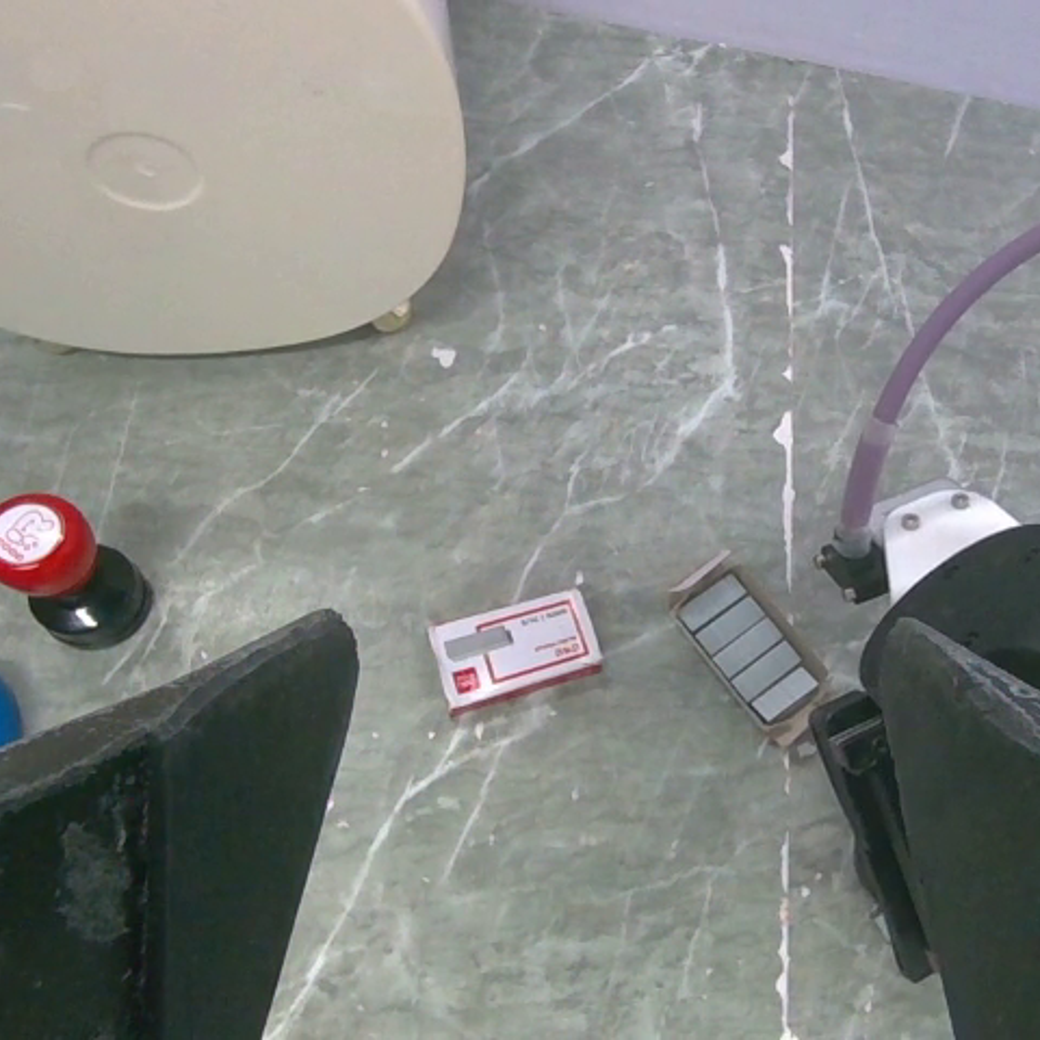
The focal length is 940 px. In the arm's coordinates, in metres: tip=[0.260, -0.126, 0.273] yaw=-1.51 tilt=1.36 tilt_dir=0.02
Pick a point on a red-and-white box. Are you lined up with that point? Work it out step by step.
Red-and-white box: pixel (510, 651)
Going straight down, the gripper lands at: (510, 855)
Error right in the picture ≈ -0.007 m
Error up in the picture ≈ 0.082 m
Picture right, in the arm's axes = (cos(yaw), sin(yaw)) = (cos(-1.51), sin(-1.51)) = (0.061, -0.998)
Picture up, in the arm's axes = (-sin(yaw), cos(yaw)) = (0.998, 0.061)
Move = error right × picture right + error up × picture up = -0.007 × (0.061, -0.998) + 0.082 × (0.998, 0.061) = (0.081, 0.012) m
New position = tip + move = (0.260, -0.126) + (0.081, 0.012) = (0.341, -0.114) m
Distance to move = √(0.081² + 0.012²) = 0.082 m
Lined up (within 0.02 m)? 0.082 ≥ 0.02, so no
